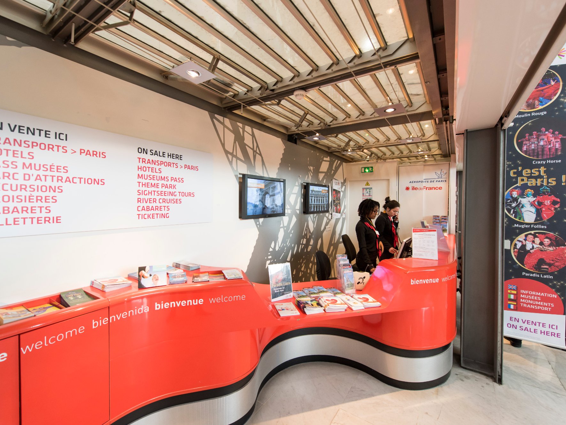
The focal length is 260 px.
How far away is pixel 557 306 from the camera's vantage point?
8.73ft

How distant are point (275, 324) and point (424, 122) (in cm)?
414

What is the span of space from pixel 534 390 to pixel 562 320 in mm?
835

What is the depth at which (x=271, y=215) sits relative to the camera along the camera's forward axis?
4189 mm

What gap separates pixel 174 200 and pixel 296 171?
272 cm

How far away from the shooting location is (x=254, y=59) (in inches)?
94.7

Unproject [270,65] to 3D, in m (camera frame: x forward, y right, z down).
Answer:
(2.59, -0.12, -1.45)

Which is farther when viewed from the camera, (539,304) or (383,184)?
(383,184)

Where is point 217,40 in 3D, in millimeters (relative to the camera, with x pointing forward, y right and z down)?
(2169, -537, -1418)

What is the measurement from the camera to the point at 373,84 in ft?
9.81

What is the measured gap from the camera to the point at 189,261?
297 cm

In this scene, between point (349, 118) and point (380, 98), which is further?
point (349, 118)

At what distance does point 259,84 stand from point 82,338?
2738mm

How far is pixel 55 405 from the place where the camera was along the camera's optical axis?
1.48 m

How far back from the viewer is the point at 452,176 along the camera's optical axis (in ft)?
22.9

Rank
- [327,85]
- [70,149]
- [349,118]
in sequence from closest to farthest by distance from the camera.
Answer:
[70,149]
[327,85]
[349,118]

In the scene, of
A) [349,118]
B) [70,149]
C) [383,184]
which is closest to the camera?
[70,149]

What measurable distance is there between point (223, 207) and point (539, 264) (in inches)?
142

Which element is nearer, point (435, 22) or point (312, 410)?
point (435, 22)

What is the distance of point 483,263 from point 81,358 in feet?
11.3

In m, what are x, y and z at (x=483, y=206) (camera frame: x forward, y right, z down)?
(2.65, 2.06, -0.06)

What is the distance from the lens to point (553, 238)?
2662mm

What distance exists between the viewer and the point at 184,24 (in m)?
1.96
